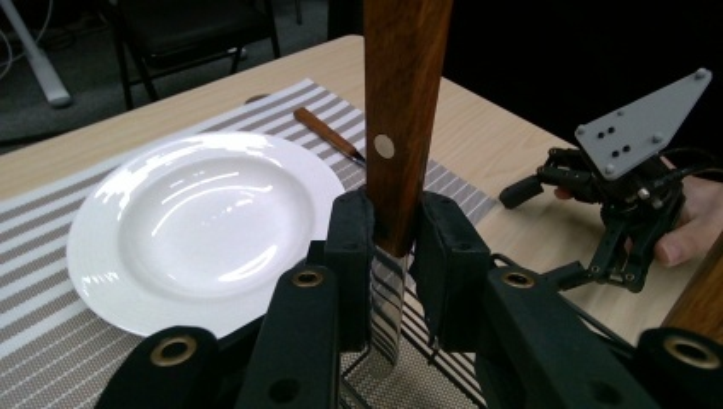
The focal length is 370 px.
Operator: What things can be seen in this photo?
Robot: A white plate, a striped placemat, wooden-handled utensils, a wooden table, a black wire mesh holder, black gripper jaws, a handheld device with a grey plate, part of a hand and a dark chair.
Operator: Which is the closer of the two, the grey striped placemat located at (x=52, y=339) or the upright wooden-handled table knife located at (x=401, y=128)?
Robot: The upright wooden-handled table knife.
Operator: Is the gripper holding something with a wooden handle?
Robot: Yes, it is.
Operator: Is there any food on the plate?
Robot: No, it's empty.
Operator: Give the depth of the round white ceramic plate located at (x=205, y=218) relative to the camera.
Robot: 0.324 m.
